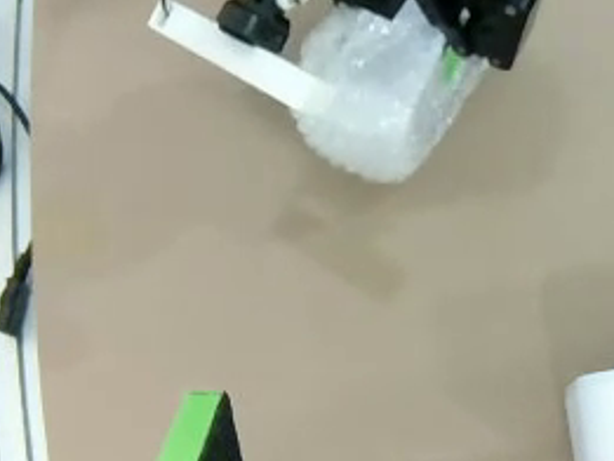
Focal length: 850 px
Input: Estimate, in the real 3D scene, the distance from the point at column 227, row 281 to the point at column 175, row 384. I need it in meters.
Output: Approx. 0.066 m.
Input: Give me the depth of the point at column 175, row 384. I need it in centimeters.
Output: Approx. 47.4 cm.
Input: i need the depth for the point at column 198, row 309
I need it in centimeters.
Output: Approx. 48.6 cm.
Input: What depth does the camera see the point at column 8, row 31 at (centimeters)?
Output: Approx. 74.8 cm.
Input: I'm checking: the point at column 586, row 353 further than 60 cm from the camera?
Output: No.
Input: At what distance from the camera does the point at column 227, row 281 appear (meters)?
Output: Approx. 0.490 m.
